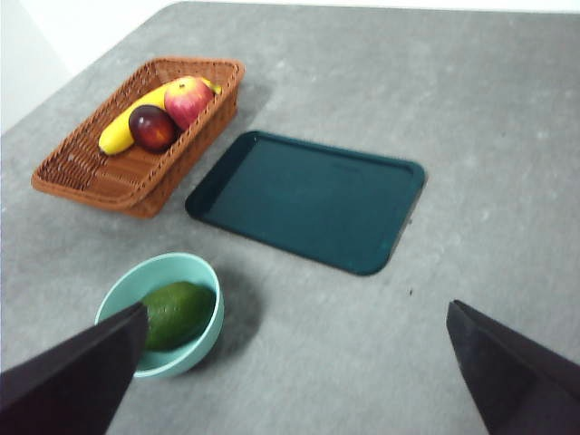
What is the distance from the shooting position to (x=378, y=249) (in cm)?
42.1

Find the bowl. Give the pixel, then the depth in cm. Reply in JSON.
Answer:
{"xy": [149, 273], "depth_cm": 41.7}

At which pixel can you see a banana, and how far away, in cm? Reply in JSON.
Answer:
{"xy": [123, 130], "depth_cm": 58.2}

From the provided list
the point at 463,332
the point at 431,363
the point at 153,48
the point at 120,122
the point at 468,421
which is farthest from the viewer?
the point at 153,48

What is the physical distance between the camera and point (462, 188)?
17.81 inches

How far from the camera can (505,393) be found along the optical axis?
3.69 inches

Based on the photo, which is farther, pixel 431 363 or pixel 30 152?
pixel 30 152

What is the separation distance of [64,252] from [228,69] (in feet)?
1.110

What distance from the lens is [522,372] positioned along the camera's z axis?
0.087 m

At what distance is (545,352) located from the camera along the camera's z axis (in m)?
0.088

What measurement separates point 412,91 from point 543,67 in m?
0.171

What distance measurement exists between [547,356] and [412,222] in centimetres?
36.0

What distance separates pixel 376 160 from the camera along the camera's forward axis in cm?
49.8

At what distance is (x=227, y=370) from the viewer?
1.254 ft

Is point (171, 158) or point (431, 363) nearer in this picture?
point (431, 363)

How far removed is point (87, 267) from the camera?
498 millimetres

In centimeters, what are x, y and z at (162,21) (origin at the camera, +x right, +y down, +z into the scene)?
(-29.7, -43.1, 90.7)

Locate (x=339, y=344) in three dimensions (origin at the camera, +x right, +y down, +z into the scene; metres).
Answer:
(0.038, 0.118, 0.374)

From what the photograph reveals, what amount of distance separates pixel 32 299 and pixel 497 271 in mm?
512
